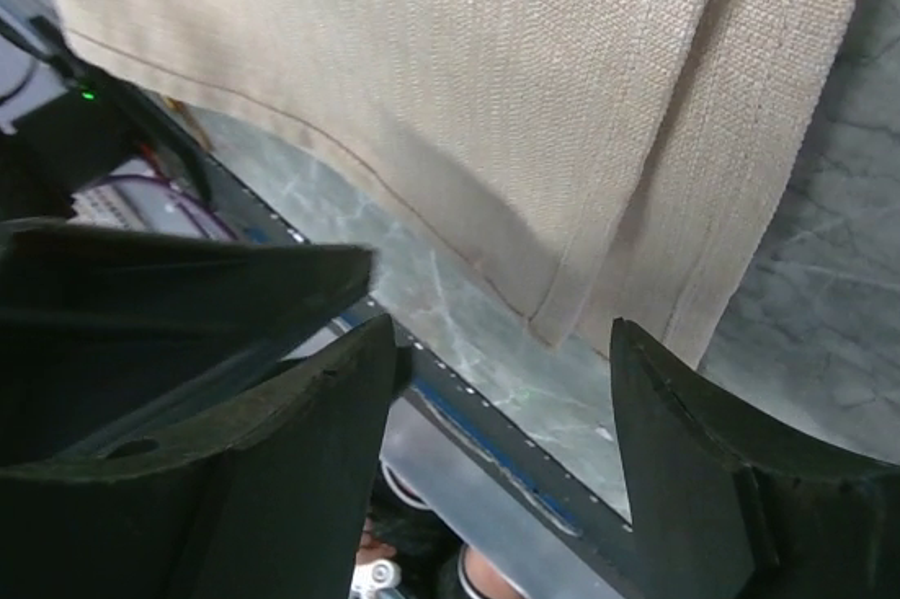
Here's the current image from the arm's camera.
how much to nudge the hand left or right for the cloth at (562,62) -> 0.5 in to the right.
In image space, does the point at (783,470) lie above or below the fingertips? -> Below.
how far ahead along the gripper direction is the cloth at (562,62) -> 1.3 in.
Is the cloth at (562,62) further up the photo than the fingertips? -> Yes.
